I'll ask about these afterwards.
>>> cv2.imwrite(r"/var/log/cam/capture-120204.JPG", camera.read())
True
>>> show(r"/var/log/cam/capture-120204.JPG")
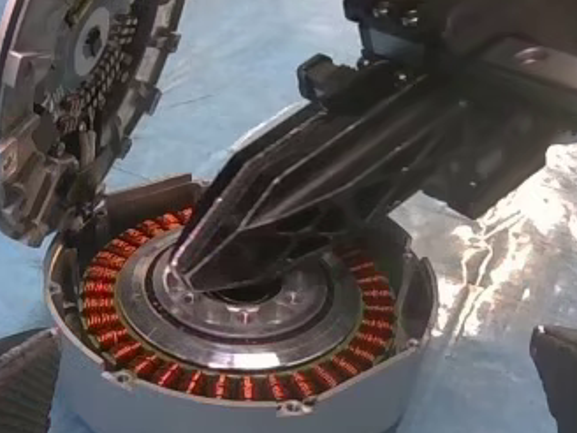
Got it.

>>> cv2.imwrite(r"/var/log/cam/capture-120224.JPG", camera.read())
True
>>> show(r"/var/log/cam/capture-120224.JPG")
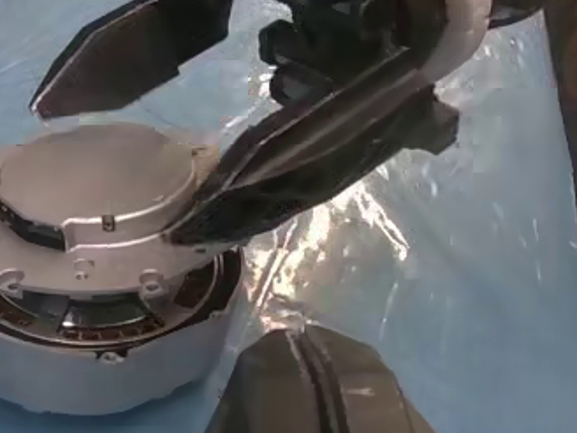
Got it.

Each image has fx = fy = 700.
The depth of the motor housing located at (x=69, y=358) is 16.4 centimetres.
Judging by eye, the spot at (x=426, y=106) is 20.2 centimetres from the camera.
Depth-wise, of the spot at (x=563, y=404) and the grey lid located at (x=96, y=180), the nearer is the grey lid located at (x=96, y=180).
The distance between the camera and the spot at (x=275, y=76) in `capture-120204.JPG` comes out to 35.6 centimetres.
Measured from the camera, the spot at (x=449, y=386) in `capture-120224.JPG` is 23.0 centimetres away.
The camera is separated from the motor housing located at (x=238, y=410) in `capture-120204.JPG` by 12.9 centimetres.
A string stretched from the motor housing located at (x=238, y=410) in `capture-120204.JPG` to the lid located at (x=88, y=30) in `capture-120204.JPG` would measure 8.5 centimetres.
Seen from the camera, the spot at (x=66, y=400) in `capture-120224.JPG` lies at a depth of 17.2 centimetres.
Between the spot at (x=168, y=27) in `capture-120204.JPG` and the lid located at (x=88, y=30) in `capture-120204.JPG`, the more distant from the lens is the spot at (x=168, y=27) in `capture-120204.JPG`.
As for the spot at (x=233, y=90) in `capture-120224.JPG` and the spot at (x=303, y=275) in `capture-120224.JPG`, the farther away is the spot at (x=233, y=90) in `capture-120224.JPG`.
